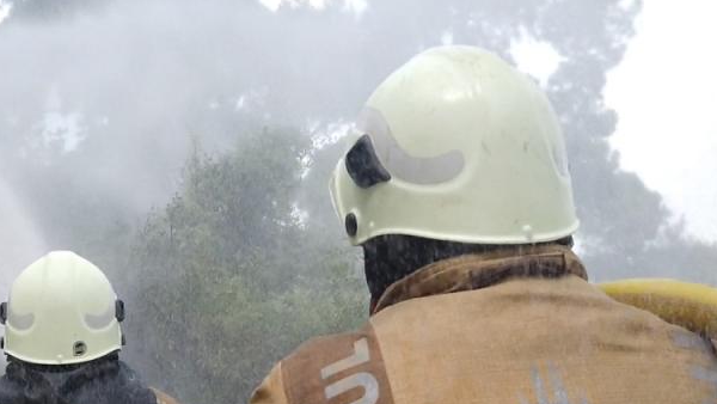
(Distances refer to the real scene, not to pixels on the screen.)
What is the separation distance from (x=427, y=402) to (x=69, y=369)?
2.20m

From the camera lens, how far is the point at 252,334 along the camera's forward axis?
30.0 ft

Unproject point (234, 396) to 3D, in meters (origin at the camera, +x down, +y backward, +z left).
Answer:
(1.69, -8.77, 1.07)

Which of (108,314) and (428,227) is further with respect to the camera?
(108,314)

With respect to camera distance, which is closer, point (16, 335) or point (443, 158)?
point (443, 158)

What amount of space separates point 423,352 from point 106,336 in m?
2.33

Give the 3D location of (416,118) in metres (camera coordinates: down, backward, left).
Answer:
(-0.14, -1.79, -0.10)

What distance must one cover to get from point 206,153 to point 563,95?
7.59m

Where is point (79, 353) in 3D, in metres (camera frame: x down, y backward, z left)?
(0.53, -3.46, 0.97)

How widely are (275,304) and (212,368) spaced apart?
85 centimetres

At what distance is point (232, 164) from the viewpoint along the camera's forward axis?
1284cm

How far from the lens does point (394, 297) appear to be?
1679 mm

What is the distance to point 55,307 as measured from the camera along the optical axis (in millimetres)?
3497

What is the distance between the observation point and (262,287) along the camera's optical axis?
1072 centimetres

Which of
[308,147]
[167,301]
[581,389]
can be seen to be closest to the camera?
[581,389]

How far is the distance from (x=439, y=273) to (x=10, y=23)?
17912 mm

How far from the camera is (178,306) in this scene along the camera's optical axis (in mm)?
10122

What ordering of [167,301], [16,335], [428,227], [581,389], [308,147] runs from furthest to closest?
[308,147]
[167,301]
[16,335]
[428,227]
[581,389]

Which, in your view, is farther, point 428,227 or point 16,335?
point 16,335

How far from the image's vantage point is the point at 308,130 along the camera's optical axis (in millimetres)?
17389

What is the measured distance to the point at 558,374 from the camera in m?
1.46

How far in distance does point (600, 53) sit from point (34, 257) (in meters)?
10.0

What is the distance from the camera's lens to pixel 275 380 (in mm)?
1533
